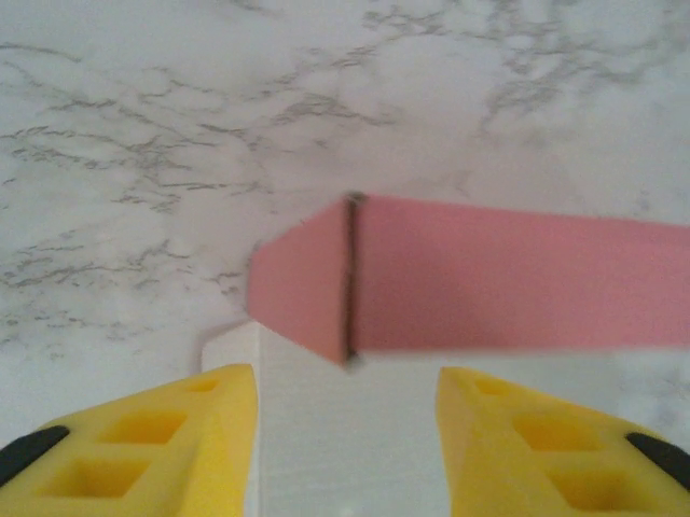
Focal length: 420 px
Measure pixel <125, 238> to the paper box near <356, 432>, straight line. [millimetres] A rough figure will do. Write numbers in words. one hundred thirty-three millimetres
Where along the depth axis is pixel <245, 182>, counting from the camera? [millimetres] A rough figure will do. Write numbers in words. one hundred ninety-seven millimetres
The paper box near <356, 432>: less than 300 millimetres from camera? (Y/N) Y
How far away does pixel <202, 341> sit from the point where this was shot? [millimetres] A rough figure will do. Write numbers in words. one hundred seventy-eight millimetres
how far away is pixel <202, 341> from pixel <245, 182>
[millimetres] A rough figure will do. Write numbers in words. seventy-five millimetres
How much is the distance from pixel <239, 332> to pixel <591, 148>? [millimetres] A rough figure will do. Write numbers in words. two hundred fifty-nine millimetres
